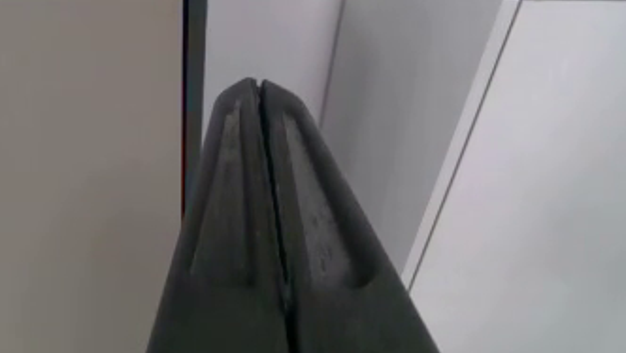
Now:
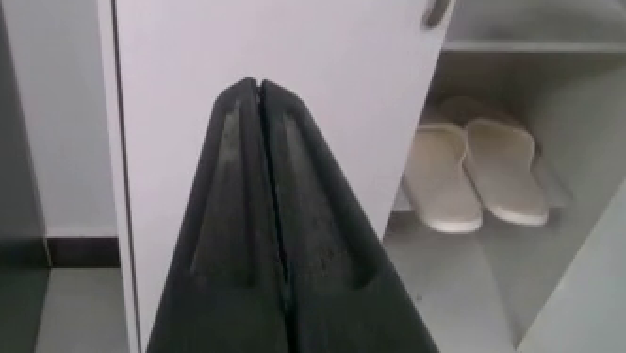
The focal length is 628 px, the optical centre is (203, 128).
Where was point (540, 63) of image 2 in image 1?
out of view
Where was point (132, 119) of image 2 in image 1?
[428, 271]
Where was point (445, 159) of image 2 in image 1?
out of view
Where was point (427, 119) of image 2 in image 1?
out of view
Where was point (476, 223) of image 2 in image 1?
out of view
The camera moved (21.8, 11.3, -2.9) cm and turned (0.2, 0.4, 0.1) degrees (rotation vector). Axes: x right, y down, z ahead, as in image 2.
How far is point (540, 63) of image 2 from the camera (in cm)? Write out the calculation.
Same point in image 1: out of view, so can't triangulate
Depth ≈ 73.8 cm
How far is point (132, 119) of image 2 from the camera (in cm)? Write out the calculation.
Same point in image 1: (428, 271)
Lens distortion: small
With the camera's turn undone = (428, 271) rotated by (-0.2, -0.4, -0.1) degrees = (423, 273)
Shift in x = 423 - 132 = 291 px
Pixels from centre = 423 - 203 = 220 px
Depth = (focal length × move right - pixels from centre × move ahead) / shift = (628 × 21.8 - 220 × (-2.9)) / 291 = (13690.4 - (-638)) / 291 = 14328.4 / 291 = 49.2 cm
